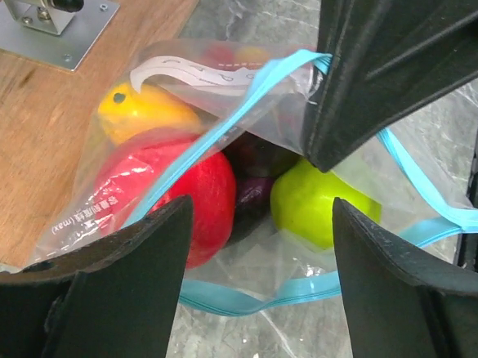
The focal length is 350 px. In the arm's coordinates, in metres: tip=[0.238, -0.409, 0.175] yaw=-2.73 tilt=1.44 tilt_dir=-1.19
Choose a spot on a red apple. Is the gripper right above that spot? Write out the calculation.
Red apple: at (144, 155)
Going straight down, the gripper lands at: (230, 285)
Gap right in the picture ~ -0.058 m
Gap up in the picture ~ 0.035 m
Picture right, in the arm's axes = (cos(yaw), sin(yaw)) = (cos(-2.73), sin(-2.73)) = (-0.916, -0.400)
Picture up, in the arm's axes = (-sin(yaw), cos(yaw)) = (0.400, -0.916)
Move = gap right * picture right + gap up * picture up = -0.058 * (-0.916, -0.400) + 0.035 * (0.400, -0.916) = (0.067, -0.009) m
New position = tip + move = (0.238, -0.409) + (0.067, -0.009) = (0.305, -0.418) m
Length of the move = sqrt(0.067**2 + (-0.009)**2) = 0.068 m
Lined up (within 0.02 m)? 0.068 >= 0.02, so no
